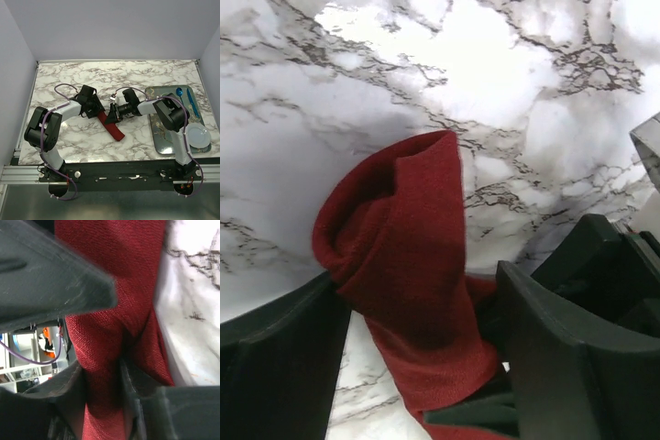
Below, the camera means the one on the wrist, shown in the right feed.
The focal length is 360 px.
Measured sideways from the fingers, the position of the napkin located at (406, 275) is 0.5 centimetres left.
